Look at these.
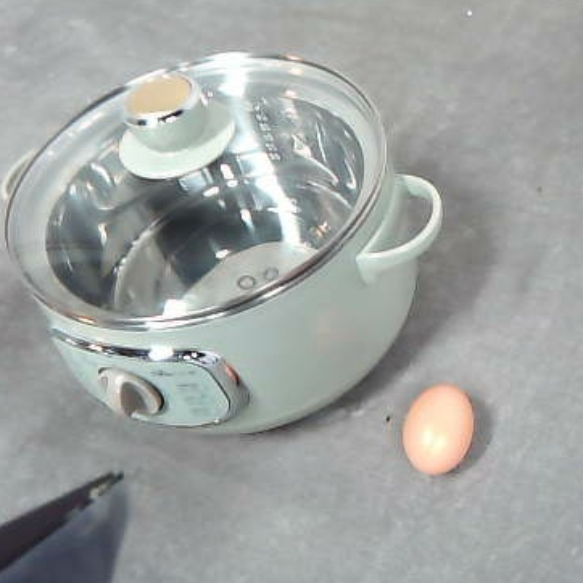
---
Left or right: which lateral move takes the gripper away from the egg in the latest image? Left
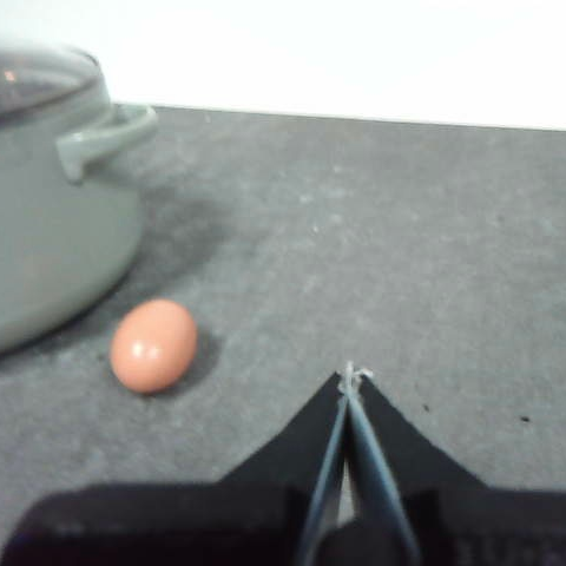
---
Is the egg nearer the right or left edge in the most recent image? Left
